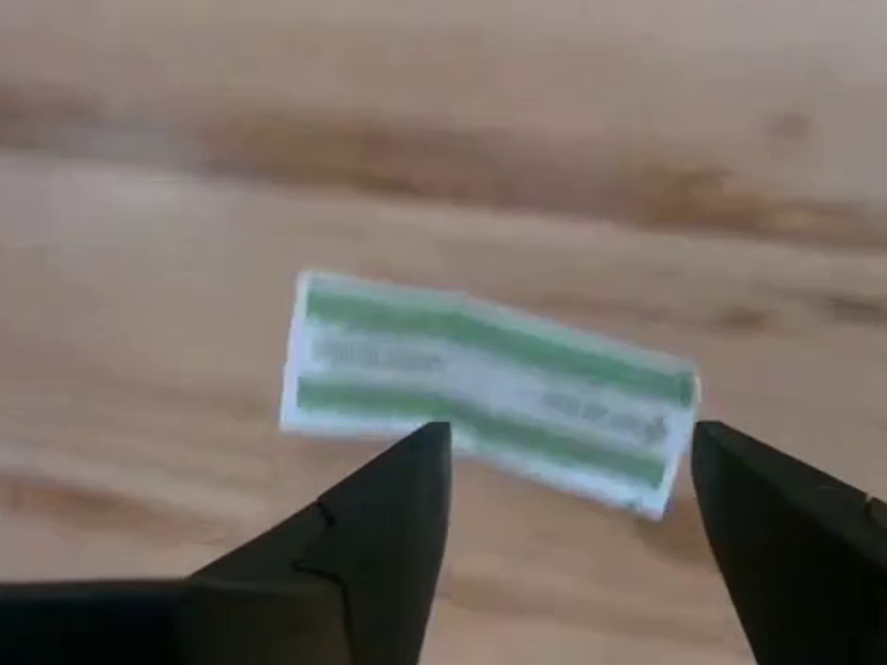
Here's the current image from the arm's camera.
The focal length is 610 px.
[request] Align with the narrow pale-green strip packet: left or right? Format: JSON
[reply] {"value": "left"}
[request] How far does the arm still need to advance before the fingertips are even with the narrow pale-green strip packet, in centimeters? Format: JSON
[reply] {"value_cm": 3.2}
